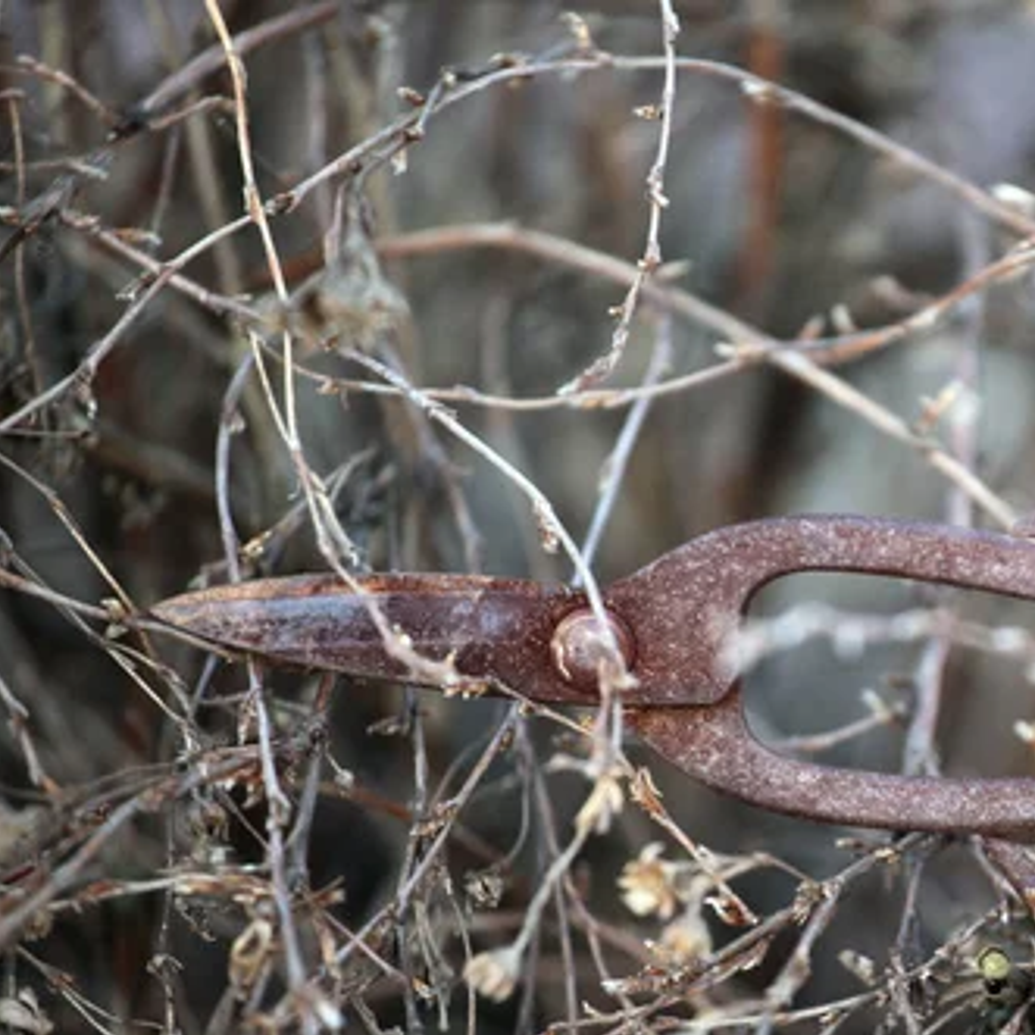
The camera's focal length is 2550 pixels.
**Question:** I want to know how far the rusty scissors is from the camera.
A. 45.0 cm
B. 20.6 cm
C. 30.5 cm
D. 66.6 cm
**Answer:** C

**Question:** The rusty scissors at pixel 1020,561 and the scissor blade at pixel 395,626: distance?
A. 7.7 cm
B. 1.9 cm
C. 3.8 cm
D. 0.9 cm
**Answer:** A

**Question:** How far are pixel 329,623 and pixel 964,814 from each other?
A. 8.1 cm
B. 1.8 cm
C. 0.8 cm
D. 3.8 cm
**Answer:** A

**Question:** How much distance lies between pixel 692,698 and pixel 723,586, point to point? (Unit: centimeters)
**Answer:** 1.5 cm

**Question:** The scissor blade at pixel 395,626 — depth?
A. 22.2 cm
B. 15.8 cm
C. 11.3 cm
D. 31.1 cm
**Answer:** D

